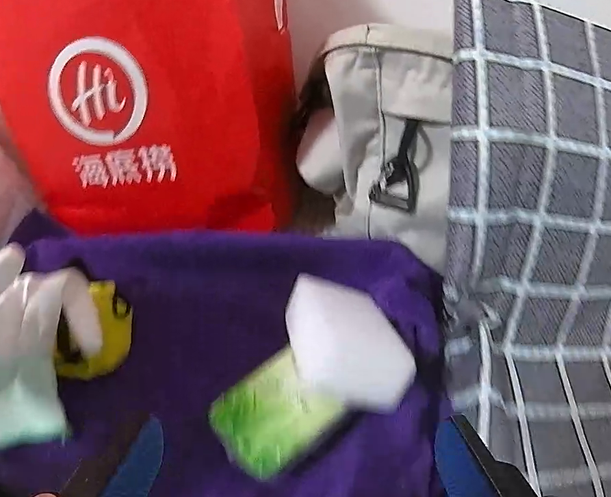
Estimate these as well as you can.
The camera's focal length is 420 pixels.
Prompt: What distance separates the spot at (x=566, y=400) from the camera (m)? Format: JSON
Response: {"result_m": 0.205}

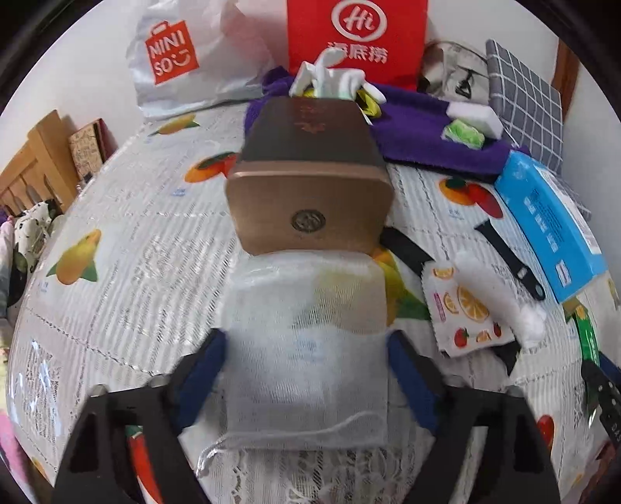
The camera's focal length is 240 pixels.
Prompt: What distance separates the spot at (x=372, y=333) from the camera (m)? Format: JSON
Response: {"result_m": 0.121}

